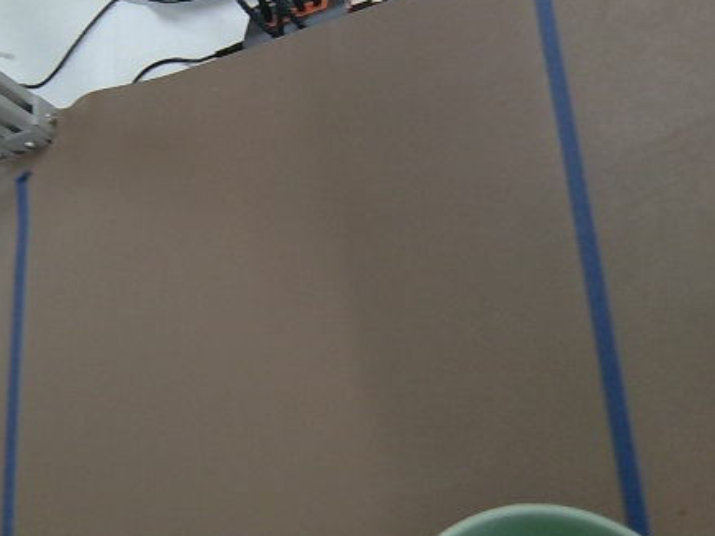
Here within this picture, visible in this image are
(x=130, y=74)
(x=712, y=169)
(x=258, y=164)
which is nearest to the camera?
(x=712, y=169)

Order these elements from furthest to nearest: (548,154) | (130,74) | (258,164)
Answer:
1. (130,74)
2. (258,164)
3. (548,154)

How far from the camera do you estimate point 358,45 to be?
1.742ft

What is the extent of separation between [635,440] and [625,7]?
25.4 cm

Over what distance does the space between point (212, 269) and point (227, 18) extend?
315 millimetres

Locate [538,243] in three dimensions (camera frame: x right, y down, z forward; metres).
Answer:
(0.104, -0.014, 0.446)

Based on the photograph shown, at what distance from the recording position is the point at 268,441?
474mm

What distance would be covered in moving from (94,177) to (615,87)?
0.385 meters

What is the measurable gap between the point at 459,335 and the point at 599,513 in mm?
120

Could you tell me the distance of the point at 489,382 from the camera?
43.4 centimetres

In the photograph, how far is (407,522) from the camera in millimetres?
429

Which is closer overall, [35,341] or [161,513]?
[161,513]

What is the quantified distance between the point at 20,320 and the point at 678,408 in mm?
466

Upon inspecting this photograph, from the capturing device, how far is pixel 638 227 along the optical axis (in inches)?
16.84

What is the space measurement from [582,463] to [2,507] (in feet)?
1.336

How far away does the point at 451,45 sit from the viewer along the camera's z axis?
503mm

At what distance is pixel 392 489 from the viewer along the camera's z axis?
43.7 cm

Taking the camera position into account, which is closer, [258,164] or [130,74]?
[258,164]

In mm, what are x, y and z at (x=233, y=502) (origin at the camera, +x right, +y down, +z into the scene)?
(-78, 148, 470)

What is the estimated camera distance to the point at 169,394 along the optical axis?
0.510 m

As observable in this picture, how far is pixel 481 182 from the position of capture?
0.469m

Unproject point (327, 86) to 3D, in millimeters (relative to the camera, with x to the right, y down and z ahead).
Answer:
(-21, -127, 531)

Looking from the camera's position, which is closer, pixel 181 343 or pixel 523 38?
pixel 523 38
